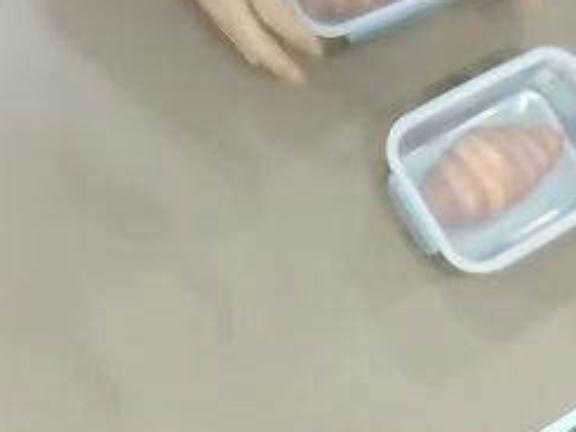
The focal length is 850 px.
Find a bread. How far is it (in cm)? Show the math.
Location: (492, 167)
Edges: (469, 132), (516, 202)
Span in pixels = √((516 - 469)² + (202 - 132)²) = 84 px
Physical span ≈ 6.6 cm
Depth = focal length · physical span / span in pixels = 850 · 6.6 / 84 = 66.8 cm
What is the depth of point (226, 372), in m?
0.63
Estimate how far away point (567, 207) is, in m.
0.66
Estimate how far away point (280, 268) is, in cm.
65.4
